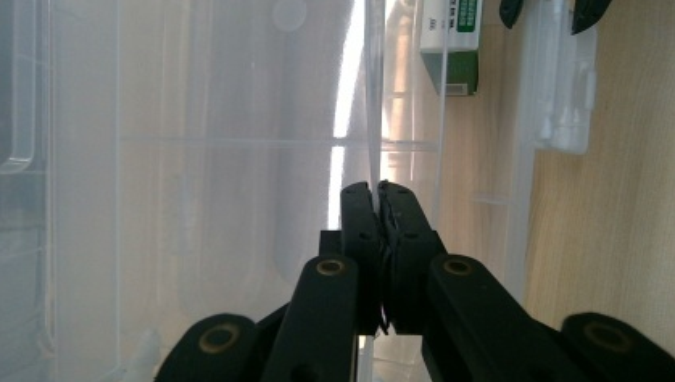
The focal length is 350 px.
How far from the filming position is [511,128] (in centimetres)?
24.6

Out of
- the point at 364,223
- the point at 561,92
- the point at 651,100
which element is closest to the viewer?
the point at 364,223

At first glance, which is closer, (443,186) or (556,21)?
(556,21)

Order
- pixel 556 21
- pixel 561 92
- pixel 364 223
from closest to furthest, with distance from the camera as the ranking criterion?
1. pixel 364 223
2. pixel 556 21
3. pixel 561 92

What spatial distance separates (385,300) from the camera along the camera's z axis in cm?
8.5

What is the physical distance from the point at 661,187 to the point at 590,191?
37 millimetres

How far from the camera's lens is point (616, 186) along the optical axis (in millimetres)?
225

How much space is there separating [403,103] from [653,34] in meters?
0.16

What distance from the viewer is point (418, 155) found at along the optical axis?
0.885 feet

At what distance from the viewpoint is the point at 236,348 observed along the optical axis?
55 millimetres

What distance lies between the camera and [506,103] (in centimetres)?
24.6

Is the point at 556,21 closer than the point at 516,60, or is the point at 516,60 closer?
the point at 556,21

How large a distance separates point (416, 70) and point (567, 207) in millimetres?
144

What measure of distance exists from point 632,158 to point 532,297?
0.11 metres

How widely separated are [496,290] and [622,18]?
0.25m

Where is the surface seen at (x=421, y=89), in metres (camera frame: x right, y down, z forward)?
(0.064, -0.077, 0.266)

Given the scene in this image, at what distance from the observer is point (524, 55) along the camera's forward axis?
0.16 meters

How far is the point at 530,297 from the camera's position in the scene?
0.806ft

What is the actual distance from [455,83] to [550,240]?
12.7cm

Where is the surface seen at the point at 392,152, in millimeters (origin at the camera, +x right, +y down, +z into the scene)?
(43, -30, 275)

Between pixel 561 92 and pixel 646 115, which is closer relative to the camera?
pixel 561 92

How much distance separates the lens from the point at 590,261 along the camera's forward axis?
232 millimetres

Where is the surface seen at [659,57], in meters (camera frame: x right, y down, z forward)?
(0.200, -0.083, 0.215)
